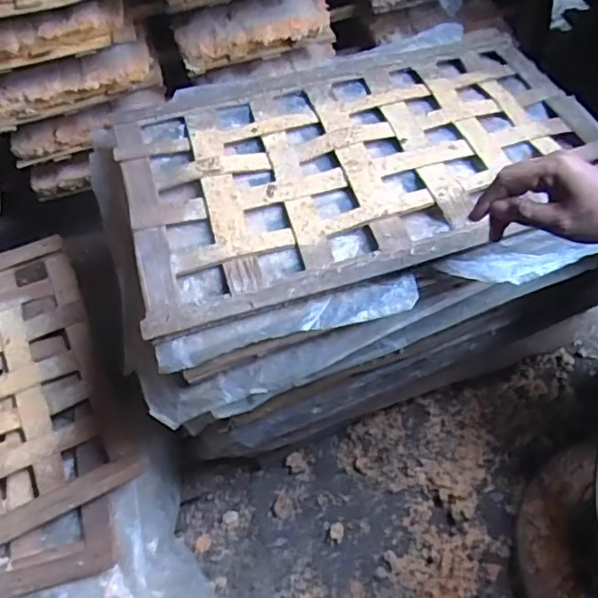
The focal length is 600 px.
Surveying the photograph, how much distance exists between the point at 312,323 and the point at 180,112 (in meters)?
0.346

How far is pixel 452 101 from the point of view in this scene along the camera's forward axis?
2.306 feet

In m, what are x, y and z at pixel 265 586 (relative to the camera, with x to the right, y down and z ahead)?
(-0.038, 0.339, 0.753)

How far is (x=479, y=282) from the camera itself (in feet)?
1.941

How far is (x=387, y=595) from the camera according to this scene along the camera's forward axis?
734mm

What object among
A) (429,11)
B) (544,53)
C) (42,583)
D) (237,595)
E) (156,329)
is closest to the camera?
(156,329)

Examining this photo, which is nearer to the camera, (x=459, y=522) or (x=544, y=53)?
(x=459, y=522)

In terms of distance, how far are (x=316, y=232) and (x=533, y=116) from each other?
303 mm

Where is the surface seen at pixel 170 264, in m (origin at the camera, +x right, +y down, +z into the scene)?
(-0.126, -0.036, 0.599)

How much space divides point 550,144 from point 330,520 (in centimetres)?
53.4

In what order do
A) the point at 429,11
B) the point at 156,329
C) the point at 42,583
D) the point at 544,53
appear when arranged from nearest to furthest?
the point at 156,329 → the point at 42,583 → the point at 429,11 → the point at 544,53

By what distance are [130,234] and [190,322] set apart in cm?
13.7

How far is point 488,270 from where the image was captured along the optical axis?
1.926ft

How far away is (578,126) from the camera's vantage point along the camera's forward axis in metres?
0.662

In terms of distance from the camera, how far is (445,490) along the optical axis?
2.560 feet

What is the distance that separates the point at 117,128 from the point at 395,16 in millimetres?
451

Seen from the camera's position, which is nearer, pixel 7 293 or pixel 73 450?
pixel 73 450

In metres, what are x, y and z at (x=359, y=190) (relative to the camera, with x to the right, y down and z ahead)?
(0.066, -0.119, 0.640)

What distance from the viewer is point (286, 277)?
0.600 meters

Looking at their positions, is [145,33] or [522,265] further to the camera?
[145,33]

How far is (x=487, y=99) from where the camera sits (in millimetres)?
698

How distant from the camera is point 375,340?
599 millimetres

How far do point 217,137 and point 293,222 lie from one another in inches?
6.51
